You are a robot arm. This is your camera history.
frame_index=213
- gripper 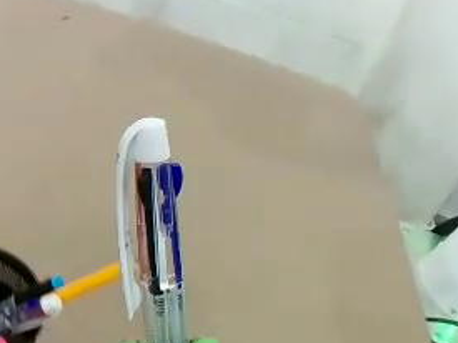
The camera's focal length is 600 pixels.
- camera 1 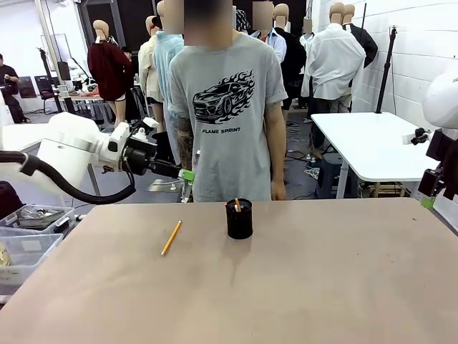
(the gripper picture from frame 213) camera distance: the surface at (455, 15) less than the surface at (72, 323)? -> No.
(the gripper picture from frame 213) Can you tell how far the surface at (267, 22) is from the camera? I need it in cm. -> 182.7 cm.
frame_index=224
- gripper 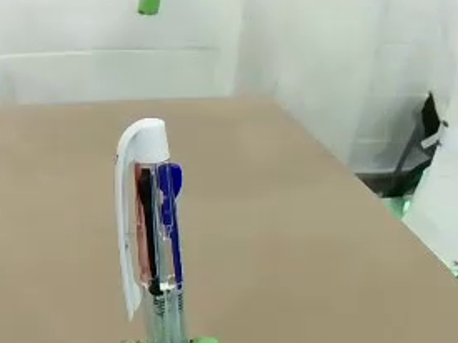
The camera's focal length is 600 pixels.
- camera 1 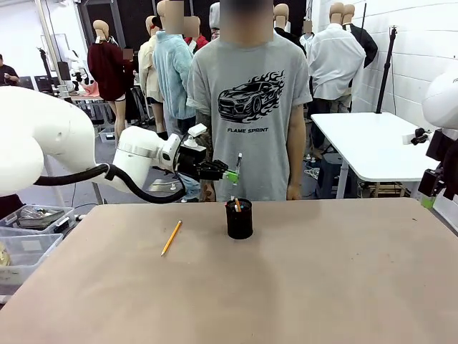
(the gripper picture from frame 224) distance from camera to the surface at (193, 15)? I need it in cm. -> 177.1 cm.
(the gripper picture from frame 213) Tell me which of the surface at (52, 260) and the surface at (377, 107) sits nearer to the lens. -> The surface at (52, 260).
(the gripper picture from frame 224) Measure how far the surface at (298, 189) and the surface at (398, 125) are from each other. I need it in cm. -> 171.5 cm.
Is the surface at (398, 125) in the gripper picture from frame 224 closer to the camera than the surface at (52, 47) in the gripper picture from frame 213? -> No.
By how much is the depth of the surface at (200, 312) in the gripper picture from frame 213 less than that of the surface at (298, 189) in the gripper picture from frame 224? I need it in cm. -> 17.9 cm.
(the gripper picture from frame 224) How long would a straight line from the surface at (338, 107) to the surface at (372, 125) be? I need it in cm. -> 19.0 cm.
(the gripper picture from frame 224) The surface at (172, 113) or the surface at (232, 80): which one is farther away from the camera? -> The surface at (232, 80).
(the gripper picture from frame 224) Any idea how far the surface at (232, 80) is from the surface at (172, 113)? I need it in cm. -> 111.8 cm.
